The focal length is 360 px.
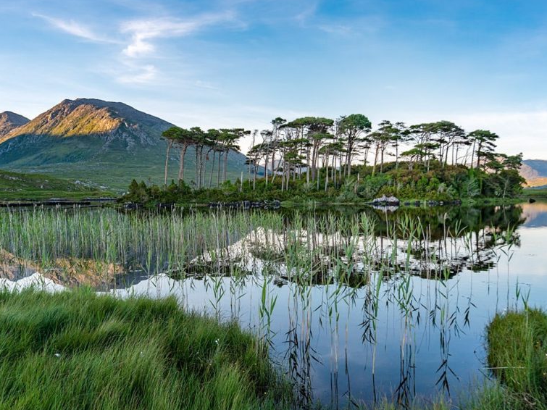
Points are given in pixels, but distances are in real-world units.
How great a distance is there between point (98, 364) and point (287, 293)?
7.05 m

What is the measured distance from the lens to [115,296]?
25.1 ft

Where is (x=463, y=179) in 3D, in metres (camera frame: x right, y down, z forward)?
(37.86, -5.02, 66.45)

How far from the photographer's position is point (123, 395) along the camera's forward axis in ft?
12.1

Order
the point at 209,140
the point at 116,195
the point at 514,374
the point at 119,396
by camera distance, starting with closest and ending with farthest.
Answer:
the point at 119,396 < the point at 514,374 < the point at 209,140 < the point at 116,195

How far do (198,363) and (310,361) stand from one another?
2.13 metres

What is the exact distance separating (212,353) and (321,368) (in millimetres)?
1901

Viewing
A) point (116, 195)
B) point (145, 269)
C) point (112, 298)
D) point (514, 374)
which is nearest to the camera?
point (514, 374)

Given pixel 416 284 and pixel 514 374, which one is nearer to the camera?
pixel 514 374

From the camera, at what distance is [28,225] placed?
663 inches

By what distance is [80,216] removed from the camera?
83.2ft

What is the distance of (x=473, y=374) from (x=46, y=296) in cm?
781

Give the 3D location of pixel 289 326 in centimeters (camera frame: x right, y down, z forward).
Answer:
(41, 275, 792)

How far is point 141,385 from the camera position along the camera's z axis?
394 cm

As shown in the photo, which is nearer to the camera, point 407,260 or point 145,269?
point 407,260

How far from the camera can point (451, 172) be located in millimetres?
66275

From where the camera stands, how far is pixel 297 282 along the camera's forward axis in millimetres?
7060

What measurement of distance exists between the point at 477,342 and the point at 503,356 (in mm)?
1368

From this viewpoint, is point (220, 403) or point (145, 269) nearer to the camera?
point (220, 403)

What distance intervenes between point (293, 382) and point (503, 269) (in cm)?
1134

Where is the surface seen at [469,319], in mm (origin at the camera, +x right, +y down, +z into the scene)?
(4715, 2763, 7900)

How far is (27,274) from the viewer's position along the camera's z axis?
41.8ft

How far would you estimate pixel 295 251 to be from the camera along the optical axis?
28.0 feet
